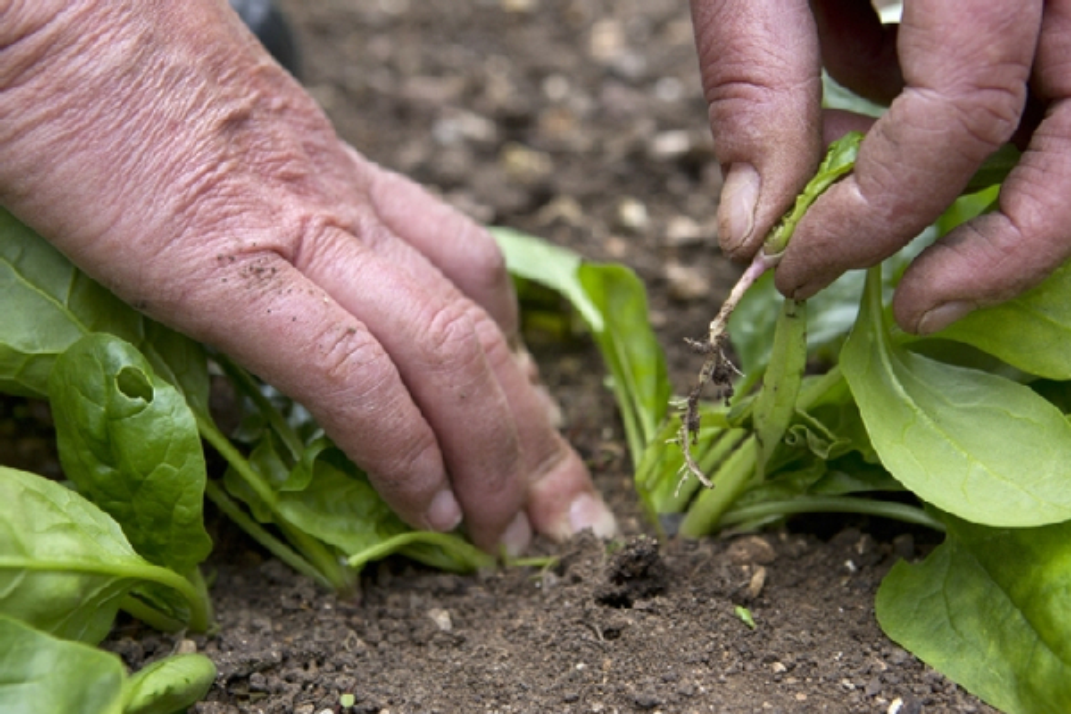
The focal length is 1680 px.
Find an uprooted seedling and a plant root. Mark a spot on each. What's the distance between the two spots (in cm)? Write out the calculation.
Uprooted seedling: pixel (754, 272), depth ≈ 30.8 cm
Plant root: pixel (714, 368), depth ≈ 31.7 cm
Gap in the image plane ≈ 1.9 cm
Depth gap = 31.7 - 30.8 = 0.9 cm
Distance = sqrt(gap in the image plane^2 + depth gap^2) = sqrt(1.9^2 + 0.9^2) = 2.1 cm
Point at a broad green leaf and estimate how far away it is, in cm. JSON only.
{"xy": [132, 448], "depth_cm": 32.0}
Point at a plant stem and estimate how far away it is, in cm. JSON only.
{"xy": [830, 507], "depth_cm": 35.7}
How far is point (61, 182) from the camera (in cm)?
32.2
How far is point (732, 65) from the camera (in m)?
0.310
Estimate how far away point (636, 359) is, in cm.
40.0
